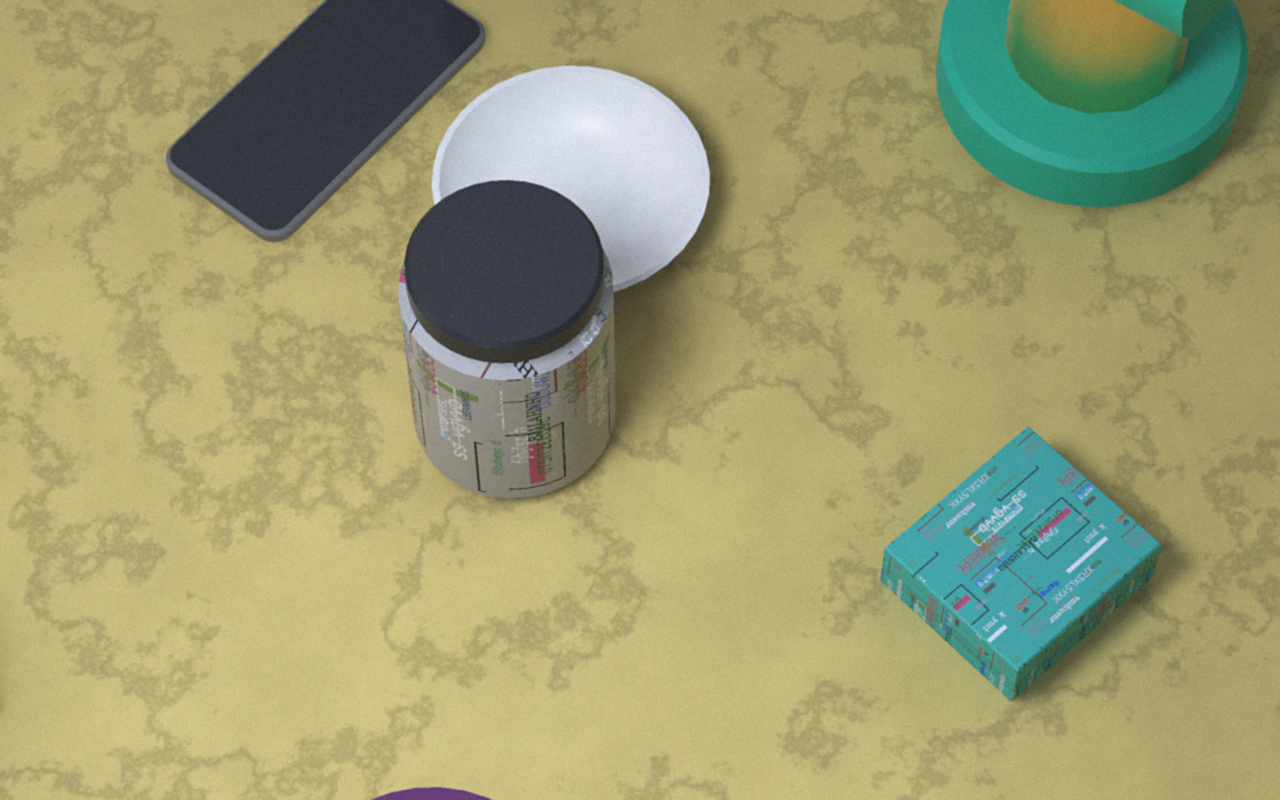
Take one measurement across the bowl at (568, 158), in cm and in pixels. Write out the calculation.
Physical size ≈ 11.8 cm
Edge pixels: (465, 108), (699, 221)
Size in pixels = √((699 − 465)² + (221 − 108)²) = 260 px
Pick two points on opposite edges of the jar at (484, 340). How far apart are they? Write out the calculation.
Physical size ≈ 8.3 cm
Edge pixels: (404, 345), (613, 333)
Size in pixels = √((613 − 404)² + (345 − 333)²) = 209 px
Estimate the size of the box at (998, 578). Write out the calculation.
Physical size ≈ 8.9 cm
Edge pixels: (938, 633), (1099, 490)
Size in pixels = √((1099 − 938)² + (633 − 490)²) = 215 px
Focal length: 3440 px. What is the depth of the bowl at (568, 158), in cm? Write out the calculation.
Distance from the camera = focal length × physical size / size in pixels = 3440 × 11.8 / 260 = 156.1 cm
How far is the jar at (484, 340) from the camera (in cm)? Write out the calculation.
Distance from the camera = focal length × physical size / size in pixels = 3440 × 8.3 / 209 = 136.6 cm
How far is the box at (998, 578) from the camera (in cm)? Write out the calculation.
Distance from the camera = focal length × physical size / size in pixels = 3440 × 8.9 / 215 = 142.4 cm
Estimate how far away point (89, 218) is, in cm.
151.7
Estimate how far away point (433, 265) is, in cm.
135.7
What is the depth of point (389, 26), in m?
1.559
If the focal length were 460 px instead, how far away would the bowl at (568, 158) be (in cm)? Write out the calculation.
Distance from the camera = focal length × physical size / size in pixels = 460 × 11.8 / 260 = 20.9 cm
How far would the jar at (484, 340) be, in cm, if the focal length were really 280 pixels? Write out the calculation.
Distance from the camera = focal length × physical size / size in pixels = 280 × 8.3 / 209 = 11.1 cm
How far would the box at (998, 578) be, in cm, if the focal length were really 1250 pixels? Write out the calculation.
Distance from the camera = focal length × physical size / size in pixels = 1250 × 8.9 / 215 = 51.7 cm
